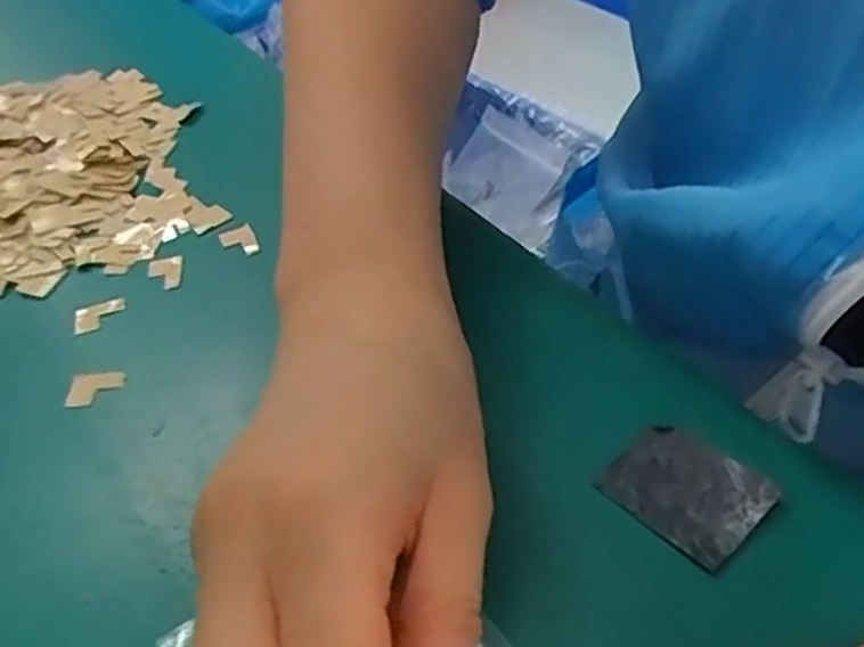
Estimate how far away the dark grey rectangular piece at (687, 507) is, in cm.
22.3
